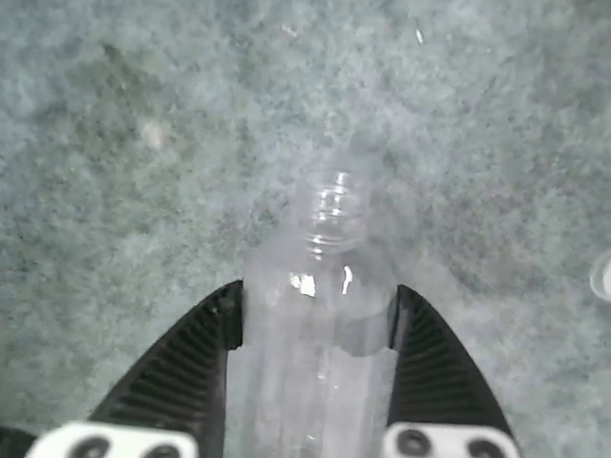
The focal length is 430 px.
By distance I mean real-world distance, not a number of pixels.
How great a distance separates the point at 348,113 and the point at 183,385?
0.263 ft

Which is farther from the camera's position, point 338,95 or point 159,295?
point 159,295

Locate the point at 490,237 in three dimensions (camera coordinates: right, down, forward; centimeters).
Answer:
(5.5, 0.2, 13.5)

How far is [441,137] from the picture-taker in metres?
0.122

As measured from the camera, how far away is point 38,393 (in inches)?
6.64

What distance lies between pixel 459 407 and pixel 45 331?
0.144 metres

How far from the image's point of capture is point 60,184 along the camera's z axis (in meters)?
0.131

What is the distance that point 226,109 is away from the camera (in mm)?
120

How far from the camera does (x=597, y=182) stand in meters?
0.127

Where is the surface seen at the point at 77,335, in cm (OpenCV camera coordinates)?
(-8.5, 3.8, 15.6)

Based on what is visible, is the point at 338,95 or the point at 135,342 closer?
the point at 338,95

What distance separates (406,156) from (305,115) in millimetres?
31

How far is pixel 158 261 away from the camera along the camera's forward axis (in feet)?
0.465

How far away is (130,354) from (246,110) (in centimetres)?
10.1

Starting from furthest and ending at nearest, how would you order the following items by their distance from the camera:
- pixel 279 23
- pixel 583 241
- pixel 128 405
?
pixel 583 241 → pixel 279 23 → pixel 128 405

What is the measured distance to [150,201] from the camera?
13.2 centimetres

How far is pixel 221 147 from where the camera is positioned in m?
0.124
